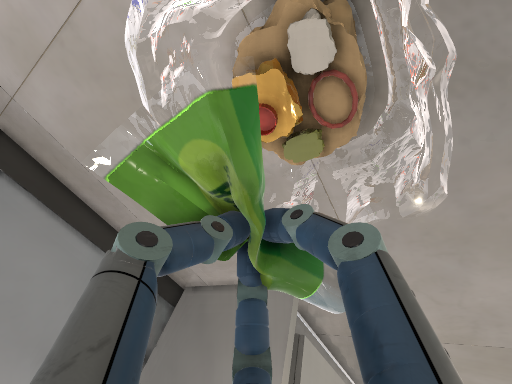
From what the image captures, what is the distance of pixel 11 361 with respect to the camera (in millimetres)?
567

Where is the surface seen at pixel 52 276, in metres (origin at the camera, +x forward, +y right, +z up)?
(0.669, -0.595, -0.247)

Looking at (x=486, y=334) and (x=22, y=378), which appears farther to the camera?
(x=486, y=334)

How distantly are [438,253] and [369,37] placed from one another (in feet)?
1.563

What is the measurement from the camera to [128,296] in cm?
5.8

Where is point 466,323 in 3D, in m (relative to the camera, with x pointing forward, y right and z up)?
(0.645, 0.593, -0.371)

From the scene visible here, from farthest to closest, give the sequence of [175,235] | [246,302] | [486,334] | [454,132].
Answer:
[486,334] → [454,132] → [246,302] → [175,235]

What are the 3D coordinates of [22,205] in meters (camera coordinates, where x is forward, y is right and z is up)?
(0.651, -0.664, -0.038)

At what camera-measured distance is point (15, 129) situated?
24.74 inches

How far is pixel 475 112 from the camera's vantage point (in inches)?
13.05

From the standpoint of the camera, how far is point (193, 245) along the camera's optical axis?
8.9 centimetres

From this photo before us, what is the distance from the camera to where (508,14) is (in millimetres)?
264

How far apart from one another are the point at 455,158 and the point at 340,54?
27.6cm

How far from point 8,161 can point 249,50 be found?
77.6cm

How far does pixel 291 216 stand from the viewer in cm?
10.9

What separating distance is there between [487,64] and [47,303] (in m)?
1.068

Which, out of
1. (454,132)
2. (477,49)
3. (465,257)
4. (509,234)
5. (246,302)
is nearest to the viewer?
(246,302)

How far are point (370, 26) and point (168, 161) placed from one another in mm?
337

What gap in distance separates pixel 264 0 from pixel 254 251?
14.05 inches

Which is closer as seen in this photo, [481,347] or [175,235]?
[175,235]

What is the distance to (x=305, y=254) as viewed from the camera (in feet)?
0.425

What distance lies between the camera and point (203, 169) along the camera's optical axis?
11.1 centimetres
